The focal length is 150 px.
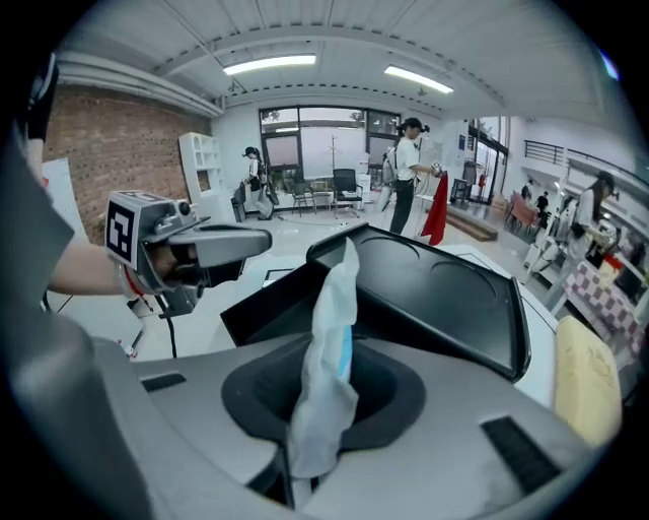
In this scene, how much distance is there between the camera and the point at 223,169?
3.07 meters

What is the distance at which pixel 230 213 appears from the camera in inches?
112.37

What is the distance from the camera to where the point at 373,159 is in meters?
3.49

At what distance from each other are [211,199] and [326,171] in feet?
9.03

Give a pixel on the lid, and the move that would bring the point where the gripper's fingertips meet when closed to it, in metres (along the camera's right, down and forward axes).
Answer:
(435, 290), offset (0.116, -0.019, 0.022)

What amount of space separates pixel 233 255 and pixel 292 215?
359.8 centimetres

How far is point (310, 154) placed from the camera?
3.45 meters

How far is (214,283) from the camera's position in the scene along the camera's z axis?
0.17 m

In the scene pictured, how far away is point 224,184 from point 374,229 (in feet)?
13.52

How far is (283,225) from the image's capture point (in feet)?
10.04

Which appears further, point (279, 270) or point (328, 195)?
point (328, 195)

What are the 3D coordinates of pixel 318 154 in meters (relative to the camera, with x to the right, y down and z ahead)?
(-0.125, -2.560, 3.461)

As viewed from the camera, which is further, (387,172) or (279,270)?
(387,172)

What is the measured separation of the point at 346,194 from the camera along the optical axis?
297.1cm

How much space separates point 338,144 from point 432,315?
4309 mm

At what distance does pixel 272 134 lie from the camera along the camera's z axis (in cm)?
308.6

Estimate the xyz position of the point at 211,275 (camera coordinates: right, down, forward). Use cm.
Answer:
(-14.0, 2.4, 16.5)

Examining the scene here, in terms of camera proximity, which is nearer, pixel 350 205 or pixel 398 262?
pixel 398 262
